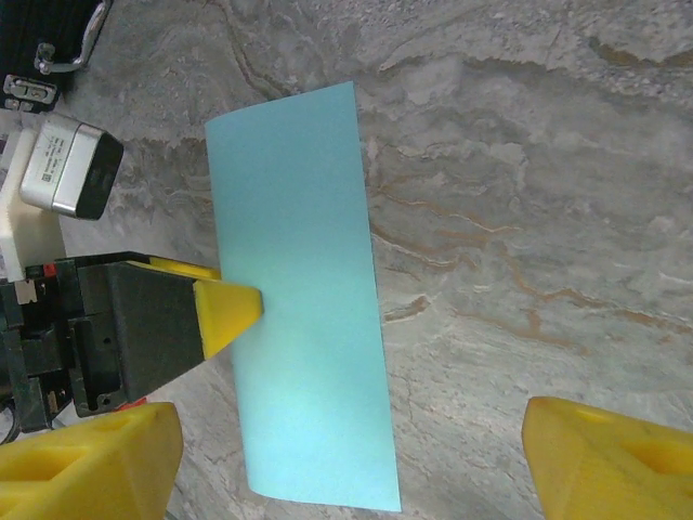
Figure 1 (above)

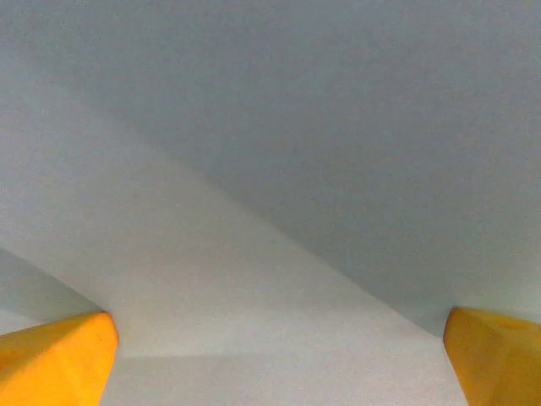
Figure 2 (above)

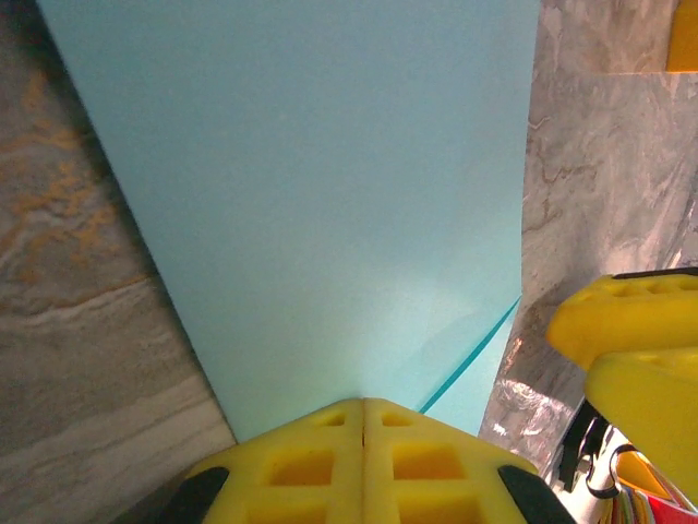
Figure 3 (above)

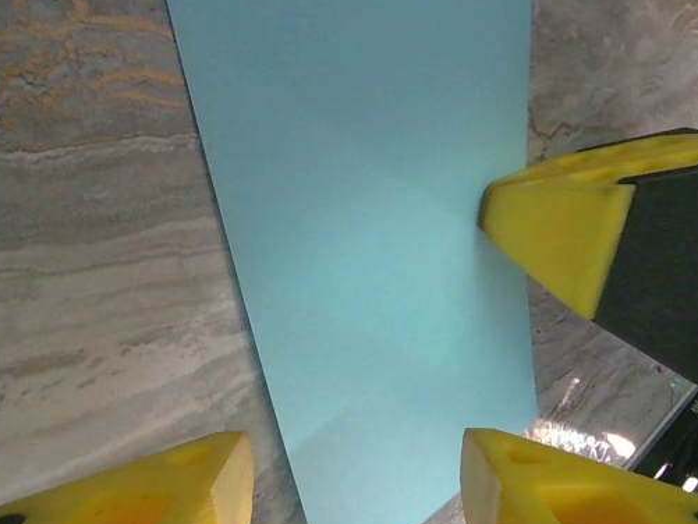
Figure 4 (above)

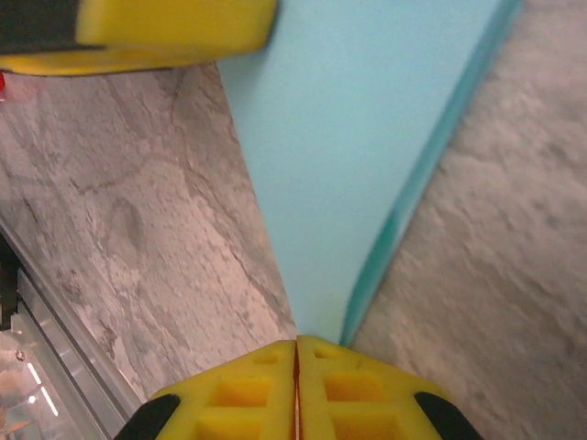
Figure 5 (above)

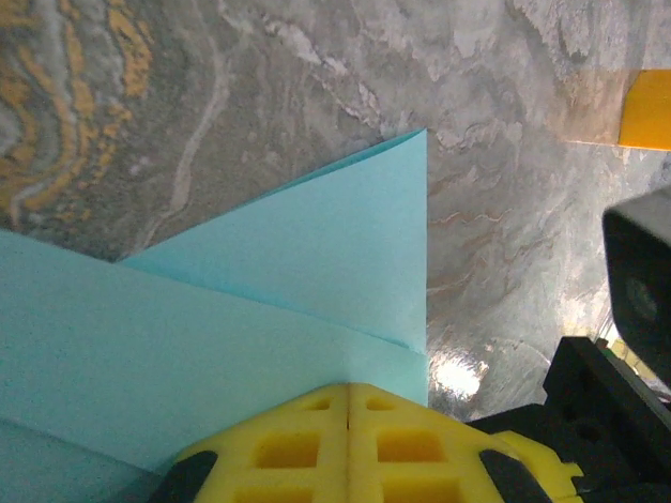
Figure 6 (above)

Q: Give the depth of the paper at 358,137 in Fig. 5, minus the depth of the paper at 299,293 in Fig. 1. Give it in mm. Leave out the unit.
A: -150
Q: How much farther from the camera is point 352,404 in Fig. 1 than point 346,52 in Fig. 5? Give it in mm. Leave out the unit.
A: 134
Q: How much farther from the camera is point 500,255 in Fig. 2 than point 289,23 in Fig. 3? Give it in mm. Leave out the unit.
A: 23
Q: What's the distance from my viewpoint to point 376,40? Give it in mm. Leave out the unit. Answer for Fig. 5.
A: 69
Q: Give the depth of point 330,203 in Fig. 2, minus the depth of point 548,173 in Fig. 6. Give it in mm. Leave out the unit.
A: -87
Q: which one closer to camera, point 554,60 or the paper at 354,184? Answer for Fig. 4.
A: paper at 354,184
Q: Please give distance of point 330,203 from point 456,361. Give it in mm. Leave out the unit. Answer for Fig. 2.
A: 58
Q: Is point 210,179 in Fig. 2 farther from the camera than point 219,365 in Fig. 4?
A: no
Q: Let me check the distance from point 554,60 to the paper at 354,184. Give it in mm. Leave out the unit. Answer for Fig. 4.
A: 83
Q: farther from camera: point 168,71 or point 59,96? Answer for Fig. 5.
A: point 59,96
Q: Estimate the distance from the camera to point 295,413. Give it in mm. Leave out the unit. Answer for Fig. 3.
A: 79
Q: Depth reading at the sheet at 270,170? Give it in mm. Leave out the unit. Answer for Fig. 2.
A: 72
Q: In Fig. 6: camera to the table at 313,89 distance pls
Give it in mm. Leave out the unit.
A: 66
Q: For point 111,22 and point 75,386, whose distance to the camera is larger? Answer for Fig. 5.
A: point 75,386
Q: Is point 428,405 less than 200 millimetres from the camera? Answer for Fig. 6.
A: yes
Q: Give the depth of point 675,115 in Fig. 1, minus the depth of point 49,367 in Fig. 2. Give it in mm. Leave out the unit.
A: 47
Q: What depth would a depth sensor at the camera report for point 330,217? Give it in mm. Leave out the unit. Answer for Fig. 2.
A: 77
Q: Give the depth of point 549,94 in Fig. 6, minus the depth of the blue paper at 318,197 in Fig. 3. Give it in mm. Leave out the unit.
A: 73
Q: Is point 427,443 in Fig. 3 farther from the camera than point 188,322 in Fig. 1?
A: no
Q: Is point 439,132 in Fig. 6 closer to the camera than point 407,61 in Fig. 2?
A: no
